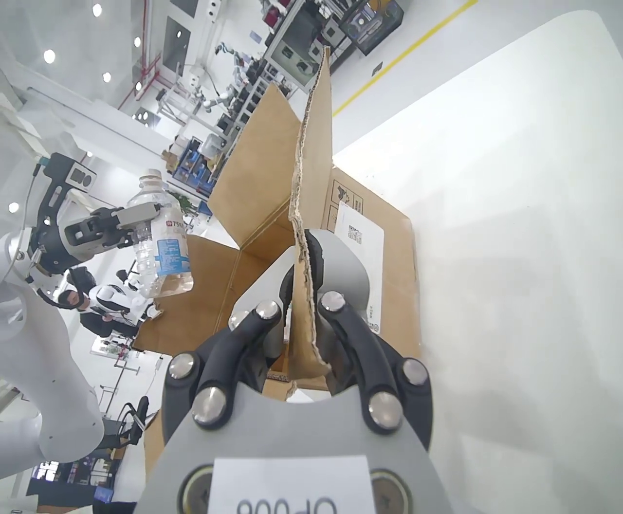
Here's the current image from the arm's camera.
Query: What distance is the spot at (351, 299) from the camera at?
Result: 94 millimeters, roughly.
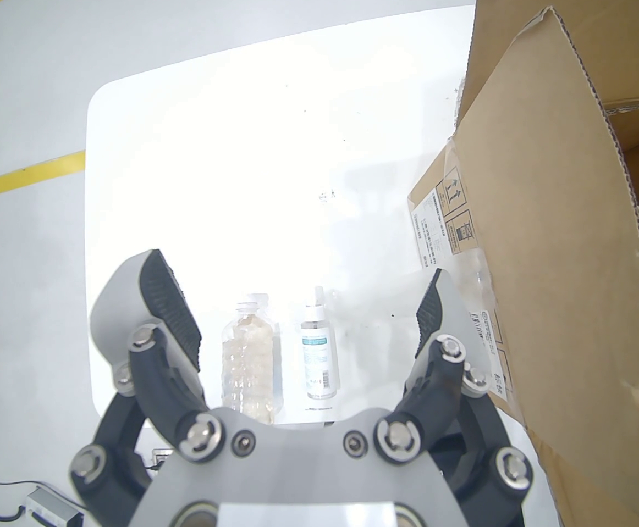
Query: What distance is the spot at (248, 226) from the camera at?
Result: 387 millimeters, roughly.
